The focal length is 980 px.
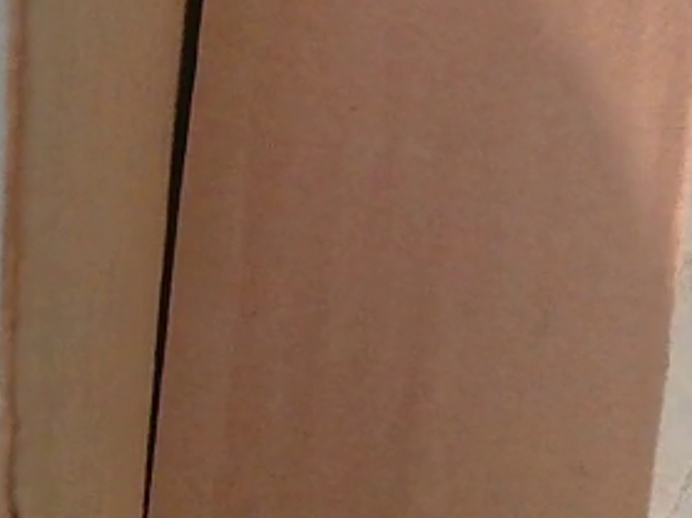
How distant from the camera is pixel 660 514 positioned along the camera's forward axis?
0.565 ft

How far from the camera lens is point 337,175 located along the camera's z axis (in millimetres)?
73

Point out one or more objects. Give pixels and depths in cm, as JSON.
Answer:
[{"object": "box", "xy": [392, 327], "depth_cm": 7.3}]

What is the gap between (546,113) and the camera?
0.07 m

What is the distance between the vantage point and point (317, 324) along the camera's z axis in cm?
7.3

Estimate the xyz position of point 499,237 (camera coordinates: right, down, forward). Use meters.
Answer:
(0.011, -0.002, 0.073)

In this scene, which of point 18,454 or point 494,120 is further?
point 494,120

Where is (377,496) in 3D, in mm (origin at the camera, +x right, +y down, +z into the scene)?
(2, 18, 73)

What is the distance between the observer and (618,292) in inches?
2.87

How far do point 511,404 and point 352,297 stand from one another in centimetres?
1.4

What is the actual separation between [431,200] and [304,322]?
13 mm

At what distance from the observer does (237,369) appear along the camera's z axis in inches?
2.88

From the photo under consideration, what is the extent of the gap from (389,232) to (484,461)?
0.02 meters

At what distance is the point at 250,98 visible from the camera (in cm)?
7.3

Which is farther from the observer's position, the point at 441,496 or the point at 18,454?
the point at 441,496

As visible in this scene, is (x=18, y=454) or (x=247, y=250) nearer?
(x=18, y=454)

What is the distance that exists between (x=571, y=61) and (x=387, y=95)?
0.01 metres

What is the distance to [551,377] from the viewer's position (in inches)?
2.87
